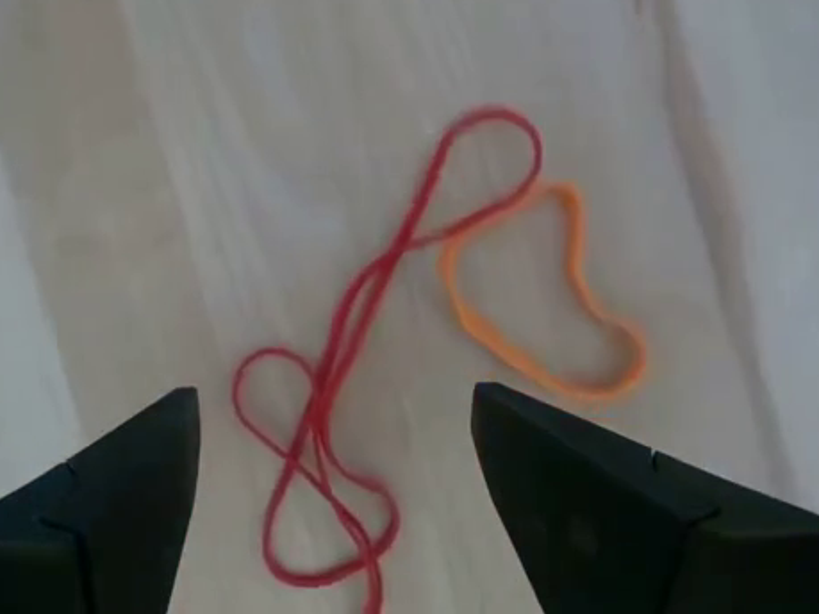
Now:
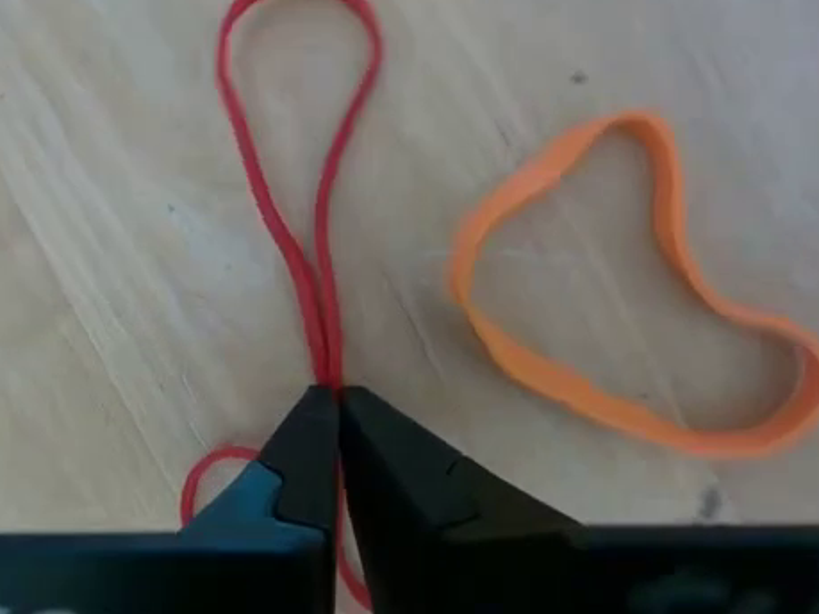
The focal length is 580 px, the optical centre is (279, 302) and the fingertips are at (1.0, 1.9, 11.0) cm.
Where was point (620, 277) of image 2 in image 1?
[541, 282]
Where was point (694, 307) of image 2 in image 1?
[581, 310]
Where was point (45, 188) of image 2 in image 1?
[189, 159]
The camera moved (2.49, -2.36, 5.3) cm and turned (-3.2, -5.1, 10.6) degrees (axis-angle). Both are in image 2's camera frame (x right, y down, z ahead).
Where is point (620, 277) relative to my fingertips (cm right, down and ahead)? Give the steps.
In image 1: (541, 282)
Lens distortion: small
With the camera's turn undone = (541, 282) rotated by (3.2, 5.1, -10.6) degrees = (596, 193)
Parallax in y = 193 - 277 = -84 px
Pixels from centre = 193 - 302 = -109 px
Depth = (focal length · move down - pixels from centre · move ahead) / parallax = (580 · (-2.36) - (-109) · 5.3) / (-84) = (-1368.8 - (-577.7)) / (-84) = -791.1 / (-84) = 9.4 cm
Right of the camera = (x - centre x) · depth / focal length = (620 - 279) · 9.4 / 580 = 5.5 cm
Down from the camera = (y - centre y) · depth / focal length = (277 - 302) · 9.4 / 580 = -0.4 cm
From the fingertips = (right, down, depth) - fingertips = (5.5, -0.4, 9.4) - (1.0, 1.9, 11.0) = (4.5, -2.3, -1.6) cm
Between the fingers? no
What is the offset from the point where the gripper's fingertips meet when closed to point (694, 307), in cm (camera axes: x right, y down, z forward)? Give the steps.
In image 1: (581, 310)
Lens distortion: small
With the camera's turn undone = (581, 310) rotated by (3.2, 5.1, -10.6) degrees = (644, 214)
Parallax in y = 214 - 307 = -93 px
Pixels from centre = 214 - 302 = -88 px
Depth = (focal length · move down - pixels from centre · move ahead) / parallax = (580 · (-2.36) - (-88) · 5.3) / (-93) = (-1368.8 - (-466.4)) / (-93) = -902.4 / (-93) = 9.7 cm
Right of the camera = (x - centre x) · depth / focal length = (694 - 279) · 9.7 / 580 = 6.9 cm
Down from the camera = (y - centre y) · depth / focal length = (307 - 302) · 9.7 / 580 = 0.1 cm
From the fingertips = (right, down, depth) - fingertips = (6.9, 0.1, 9.7) - (1.0, 1.9, 11.0) = (5.9, -1.8, -1.3) cm
Between the fingers? no
